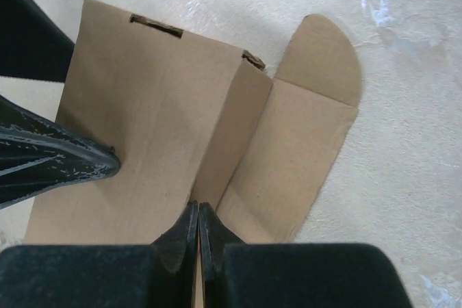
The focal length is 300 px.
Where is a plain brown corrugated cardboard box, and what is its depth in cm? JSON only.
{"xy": [165, 92], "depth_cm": 13.9}
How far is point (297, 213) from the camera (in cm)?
17.3
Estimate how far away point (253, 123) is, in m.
0.171
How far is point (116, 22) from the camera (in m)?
0.146
